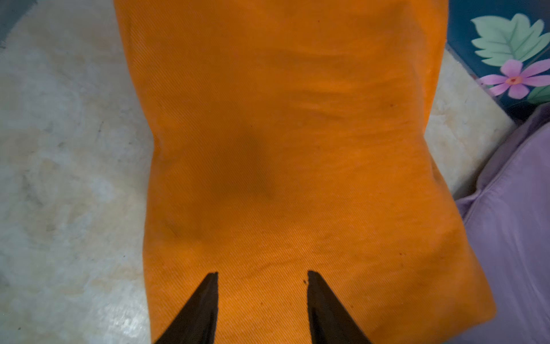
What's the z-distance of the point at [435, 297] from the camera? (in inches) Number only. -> 5.5
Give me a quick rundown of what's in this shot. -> A large orange cloth lies on a mottled beige surface, with two dark gripper fingers at the bottom, purple fabric at the right and a floral-print item in the top right corner.
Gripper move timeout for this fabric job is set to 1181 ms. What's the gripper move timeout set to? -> 1181 ms
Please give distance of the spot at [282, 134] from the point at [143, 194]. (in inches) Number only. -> 4.1
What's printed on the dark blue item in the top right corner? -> It has a pink flower and green leaves printed on it.
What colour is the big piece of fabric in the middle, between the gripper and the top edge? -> The fabric in the middle is orange.
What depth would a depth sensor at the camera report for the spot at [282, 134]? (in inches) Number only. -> 5.2
